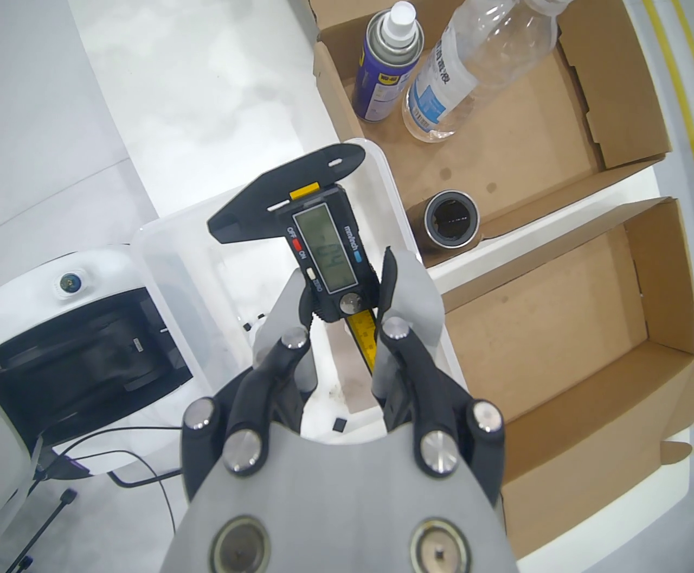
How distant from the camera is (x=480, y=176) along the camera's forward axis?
0.29m

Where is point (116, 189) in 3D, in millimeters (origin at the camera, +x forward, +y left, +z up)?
(906, 846, 321)

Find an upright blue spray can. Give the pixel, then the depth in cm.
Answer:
[383, 71], 18.9 cm

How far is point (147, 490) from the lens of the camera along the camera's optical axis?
3.222 ft

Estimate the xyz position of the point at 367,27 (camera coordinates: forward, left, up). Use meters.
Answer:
(0.176, -0.016, 0.178)

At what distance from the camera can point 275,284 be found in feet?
0.94

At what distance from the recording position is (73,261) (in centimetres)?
61.4

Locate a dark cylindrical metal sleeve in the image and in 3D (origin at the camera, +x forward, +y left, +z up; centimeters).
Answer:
(447, 223), at (23.9, -9.5, 4.9)

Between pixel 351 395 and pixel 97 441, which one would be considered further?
pixel 97 441

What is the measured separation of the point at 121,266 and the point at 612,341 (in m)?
1.00

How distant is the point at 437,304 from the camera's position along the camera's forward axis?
0.10 metres

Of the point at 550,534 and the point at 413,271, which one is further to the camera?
the point at 550,534

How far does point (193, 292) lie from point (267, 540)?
0.28m

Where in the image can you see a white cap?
(400, 25)

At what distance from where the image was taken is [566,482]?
0.992 ft

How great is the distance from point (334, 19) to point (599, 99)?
0.31 metres

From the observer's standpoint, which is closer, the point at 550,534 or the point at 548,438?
the point at 548,438

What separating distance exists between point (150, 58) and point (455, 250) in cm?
36.3

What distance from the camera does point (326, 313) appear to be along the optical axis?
12.5 cm

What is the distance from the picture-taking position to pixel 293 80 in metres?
0.26
